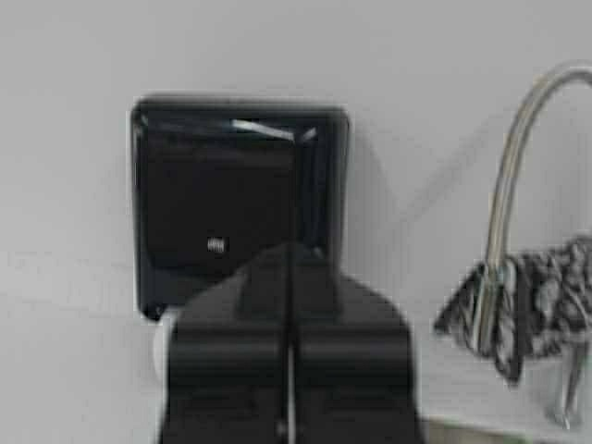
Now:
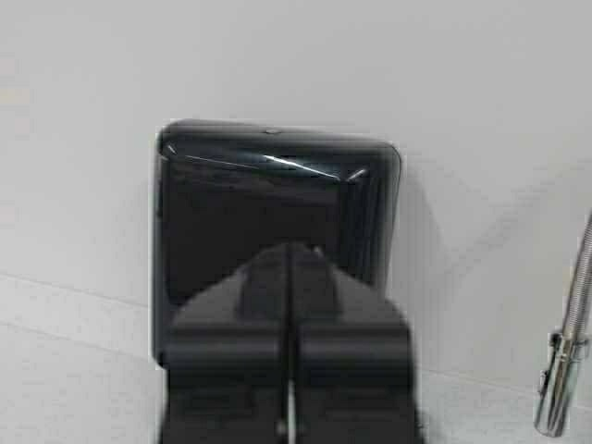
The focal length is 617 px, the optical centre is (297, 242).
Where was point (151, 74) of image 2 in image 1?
[122, 56]
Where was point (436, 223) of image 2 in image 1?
[385, 180]
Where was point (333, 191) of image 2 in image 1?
[289, 155]
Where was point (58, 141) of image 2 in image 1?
[39, 122]
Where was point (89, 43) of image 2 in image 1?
[63, 28]
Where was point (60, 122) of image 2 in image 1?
[40, 103]
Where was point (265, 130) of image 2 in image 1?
[228, 101]
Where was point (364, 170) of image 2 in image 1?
[314, 133]
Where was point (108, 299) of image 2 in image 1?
[94, 265]
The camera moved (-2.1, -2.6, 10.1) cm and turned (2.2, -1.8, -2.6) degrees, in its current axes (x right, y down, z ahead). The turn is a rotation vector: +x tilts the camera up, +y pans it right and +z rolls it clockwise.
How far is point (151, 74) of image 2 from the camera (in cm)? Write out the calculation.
Match in image 1: (122, 56)
Lens distortion: small
With the camera's turn undone = (122, 56) rotated by (-2.2, 1.8, 2.6) degrees = (152, 76)
Shift in y = 76 - 74 = 2 px, too small to triangulate
Depth ≈ 90.8 cm
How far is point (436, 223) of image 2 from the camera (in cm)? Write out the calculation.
Match in image 1: (385, 180)
Lens distortion: small
With the camera's turn undone = (385, 180) rotated by (-2.2, 1.8, 2.6) degrees = (407, 208)
Shift in x = 407 - 436 = -29 px
Pixels from centre = 407 - 297 = 110 px
Depth = (focal length * move right - pixels from centre * move ahead) / shift = (617 * (-2.1) - 110 * 10.1) / (-29) = (-1295.7 - 1111) / (-29) = -2406.7 / (-29) = 83.0 cm
